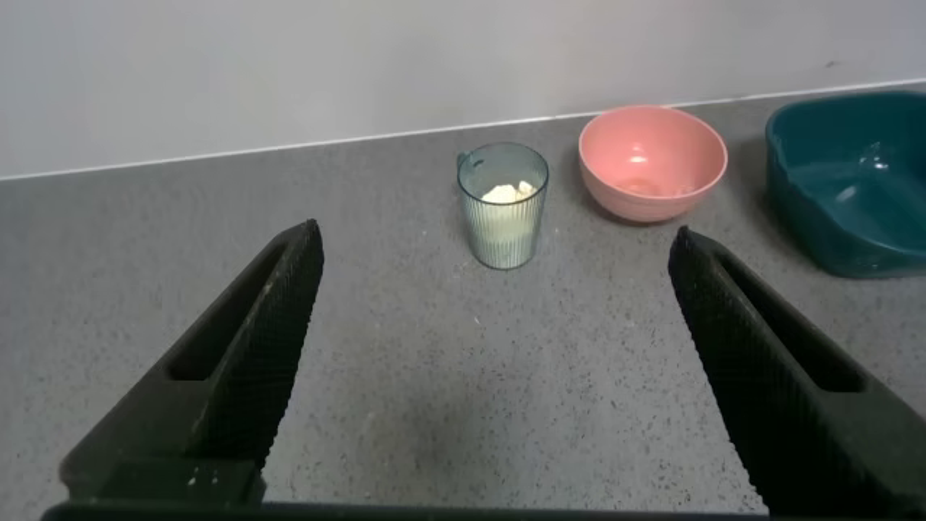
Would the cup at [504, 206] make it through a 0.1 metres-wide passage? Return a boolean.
true
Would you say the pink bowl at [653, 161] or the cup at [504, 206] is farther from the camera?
The pink bowl, I'd say.
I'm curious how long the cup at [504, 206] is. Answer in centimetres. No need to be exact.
That's around 13 centimetres.
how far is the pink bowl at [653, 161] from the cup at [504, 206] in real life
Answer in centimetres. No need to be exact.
24 centimetres
